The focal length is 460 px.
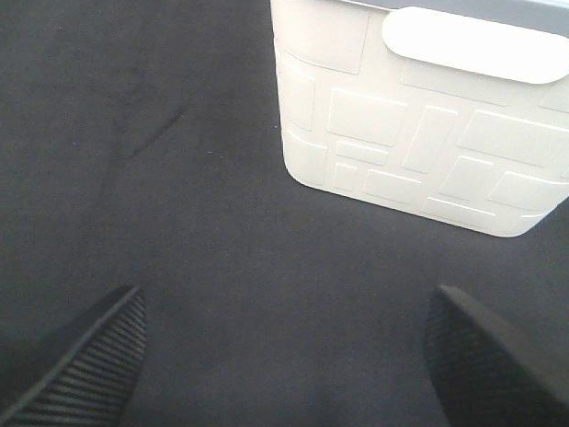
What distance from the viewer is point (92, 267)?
1.175ft

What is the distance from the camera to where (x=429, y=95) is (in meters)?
0.27

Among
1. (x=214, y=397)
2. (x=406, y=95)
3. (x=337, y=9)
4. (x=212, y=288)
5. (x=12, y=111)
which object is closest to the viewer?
(x=337, y=9)

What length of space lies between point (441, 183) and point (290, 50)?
0.15 meters

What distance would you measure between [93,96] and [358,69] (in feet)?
0.98

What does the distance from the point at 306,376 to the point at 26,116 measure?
350 mm

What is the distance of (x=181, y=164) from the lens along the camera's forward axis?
411 mm

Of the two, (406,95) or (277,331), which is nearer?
(406,95)

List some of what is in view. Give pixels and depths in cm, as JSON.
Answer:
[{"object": "white bin", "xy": [424, 132], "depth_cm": 29.6}]

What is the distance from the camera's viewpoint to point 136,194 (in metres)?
0.39

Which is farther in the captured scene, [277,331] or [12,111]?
[12,111]

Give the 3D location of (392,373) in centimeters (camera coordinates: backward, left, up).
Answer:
(-32.0, -7.4, -10.9)

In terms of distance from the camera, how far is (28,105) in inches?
17.48

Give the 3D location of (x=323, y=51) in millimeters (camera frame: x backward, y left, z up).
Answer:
(-264, -22, 93)

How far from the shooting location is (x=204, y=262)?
0.36 metres

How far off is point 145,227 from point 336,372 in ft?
0.61

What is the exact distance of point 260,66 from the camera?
0.48 meters

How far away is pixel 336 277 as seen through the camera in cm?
35.6
